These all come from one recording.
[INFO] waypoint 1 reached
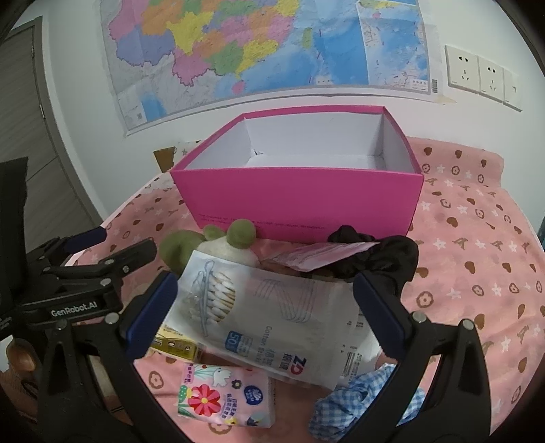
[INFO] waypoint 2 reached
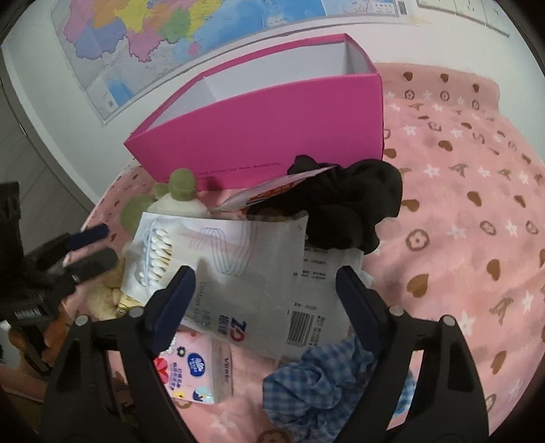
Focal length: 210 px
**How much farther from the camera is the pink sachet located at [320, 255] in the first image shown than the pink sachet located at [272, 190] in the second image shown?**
36 mm

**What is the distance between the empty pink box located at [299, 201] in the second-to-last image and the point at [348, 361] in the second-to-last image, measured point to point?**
156 mm

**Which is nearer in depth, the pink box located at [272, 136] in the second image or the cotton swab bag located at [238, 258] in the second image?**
The cotton swab bag

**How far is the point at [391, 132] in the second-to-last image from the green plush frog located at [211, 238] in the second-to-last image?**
301 mm

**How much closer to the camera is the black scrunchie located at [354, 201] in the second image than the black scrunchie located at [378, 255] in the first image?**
55 mm

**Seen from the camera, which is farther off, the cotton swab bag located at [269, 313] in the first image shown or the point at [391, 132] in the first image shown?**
The point at [391, 132] in the first image shown

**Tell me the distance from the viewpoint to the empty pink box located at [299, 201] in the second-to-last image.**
210 mm

